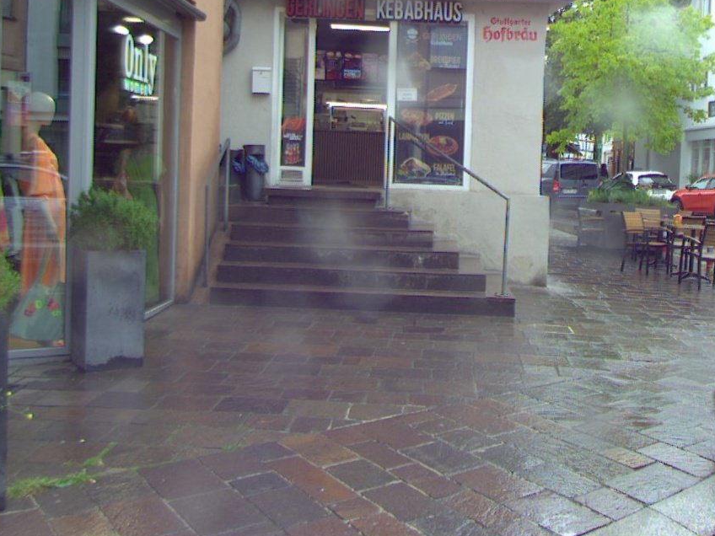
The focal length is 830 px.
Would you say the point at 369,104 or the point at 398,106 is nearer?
the point at 398,106

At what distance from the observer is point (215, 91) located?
404 inches

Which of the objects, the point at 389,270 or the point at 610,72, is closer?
the point at 389,270

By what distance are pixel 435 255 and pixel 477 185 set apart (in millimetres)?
1905

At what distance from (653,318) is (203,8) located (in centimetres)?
542

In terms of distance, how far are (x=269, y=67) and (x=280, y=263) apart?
9.68 feet

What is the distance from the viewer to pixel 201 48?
8.48m

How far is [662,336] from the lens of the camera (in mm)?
7207

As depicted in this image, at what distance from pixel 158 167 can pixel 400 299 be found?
2693 mm

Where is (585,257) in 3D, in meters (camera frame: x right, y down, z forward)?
(3.70, -0.16, 13.21)

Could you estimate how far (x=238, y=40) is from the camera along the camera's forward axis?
10.3 meters

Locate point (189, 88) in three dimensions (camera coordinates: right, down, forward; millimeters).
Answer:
(-1640, -1712, 8222)

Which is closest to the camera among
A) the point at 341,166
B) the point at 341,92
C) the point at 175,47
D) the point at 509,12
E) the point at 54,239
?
the point at 54,239

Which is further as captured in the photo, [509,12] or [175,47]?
[509,12]

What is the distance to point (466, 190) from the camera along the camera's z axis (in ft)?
33.8

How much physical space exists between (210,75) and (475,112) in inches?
131

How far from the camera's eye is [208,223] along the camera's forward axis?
30.4 ft

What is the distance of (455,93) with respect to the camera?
10.2 meters

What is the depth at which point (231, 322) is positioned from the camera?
28.0 ft

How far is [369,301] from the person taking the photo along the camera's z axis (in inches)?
326

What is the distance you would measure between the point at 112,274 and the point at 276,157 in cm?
501

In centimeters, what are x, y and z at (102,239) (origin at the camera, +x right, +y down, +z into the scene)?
(-172, -20, 583)

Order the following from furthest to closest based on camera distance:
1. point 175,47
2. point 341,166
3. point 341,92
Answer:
point 341,92 > point 341,166 > point 175,47
